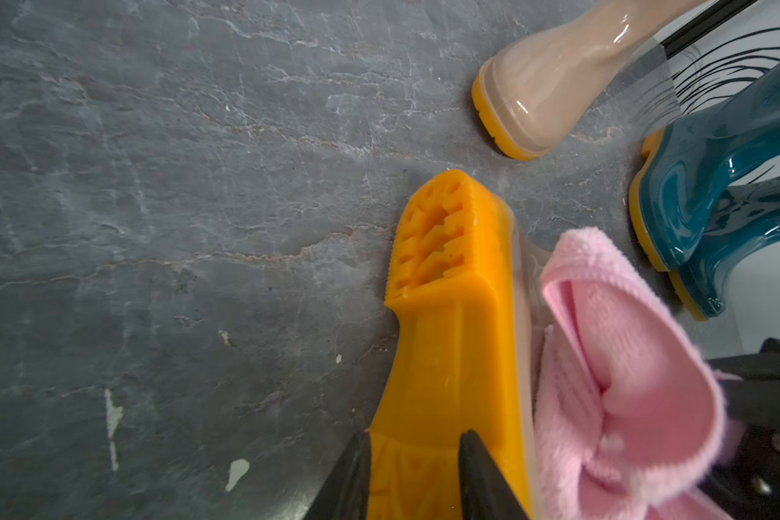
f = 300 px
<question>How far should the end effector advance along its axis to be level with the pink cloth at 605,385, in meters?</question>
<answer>roughly 0.032 meters</answer>
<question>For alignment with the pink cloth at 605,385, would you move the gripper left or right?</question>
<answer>right</answer>
